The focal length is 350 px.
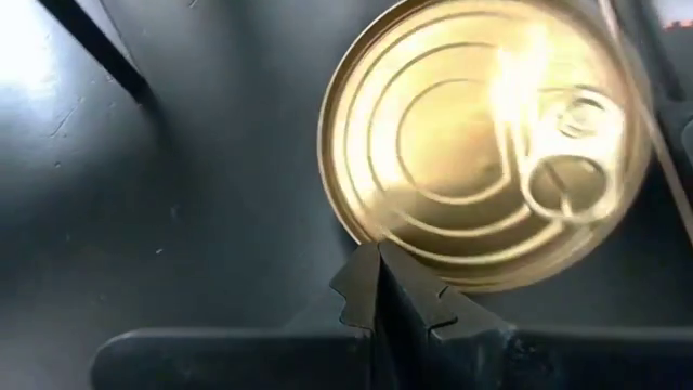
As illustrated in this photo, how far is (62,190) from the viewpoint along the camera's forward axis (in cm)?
14.7

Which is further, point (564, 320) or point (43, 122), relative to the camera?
point (43, 122)

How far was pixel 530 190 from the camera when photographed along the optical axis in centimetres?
10.5

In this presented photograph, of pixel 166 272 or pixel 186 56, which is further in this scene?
pixel 186 56

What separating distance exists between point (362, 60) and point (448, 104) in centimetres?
3.2

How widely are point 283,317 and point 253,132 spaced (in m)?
0.078

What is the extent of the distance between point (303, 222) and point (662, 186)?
138mm

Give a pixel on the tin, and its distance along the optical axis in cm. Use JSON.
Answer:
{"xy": [483, 141], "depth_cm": 10.8}

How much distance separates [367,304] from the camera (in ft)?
0.215

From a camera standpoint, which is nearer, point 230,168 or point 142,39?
point 230,168

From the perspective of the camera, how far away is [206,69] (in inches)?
6.56

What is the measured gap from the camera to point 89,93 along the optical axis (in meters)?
0.165

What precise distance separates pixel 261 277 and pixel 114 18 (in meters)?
0.163

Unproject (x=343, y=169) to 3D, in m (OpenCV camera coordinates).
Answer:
(-0.002, -0.009, 0.114)

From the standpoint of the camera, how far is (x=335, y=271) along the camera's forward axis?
129 mm

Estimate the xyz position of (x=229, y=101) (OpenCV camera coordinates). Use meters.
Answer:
(-0.054, -0.044, 0.159)

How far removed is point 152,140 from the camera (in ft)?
0.505

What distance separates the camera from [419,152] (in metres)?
0.110
